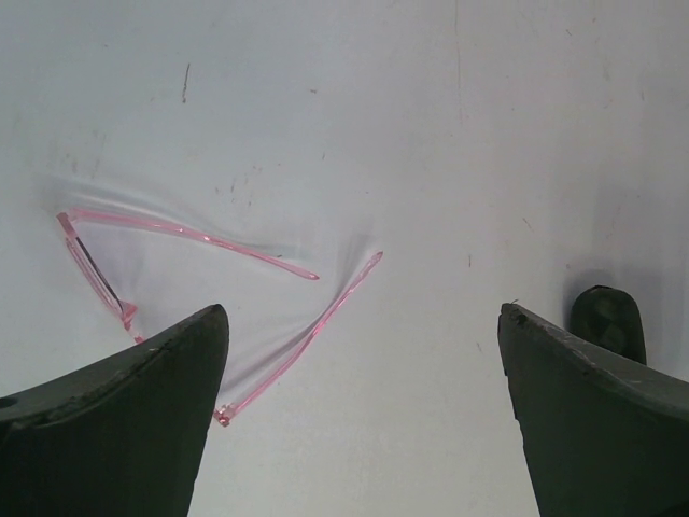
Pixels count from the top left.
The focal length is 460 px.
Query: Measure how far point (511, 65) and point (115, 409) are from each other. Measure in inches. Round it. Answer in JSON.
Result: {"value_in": 16}
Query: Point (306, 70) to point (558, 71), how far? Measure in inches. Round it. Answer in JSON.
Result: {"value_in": 9}
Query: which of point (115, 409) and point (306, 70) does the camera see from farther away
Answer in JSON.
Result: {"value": "point (306, 70)"}
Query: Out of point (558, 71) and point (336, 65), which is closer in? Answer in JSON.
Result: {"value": "point (336, 65)"}
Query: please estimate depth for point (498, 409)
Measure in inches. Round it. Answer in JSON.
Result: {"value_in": 15}
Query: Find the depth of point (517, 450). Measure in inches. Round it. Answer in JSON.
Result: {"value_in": 15}
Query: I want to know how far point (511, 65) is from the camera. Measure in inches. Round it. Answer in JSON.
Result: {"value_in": 15}
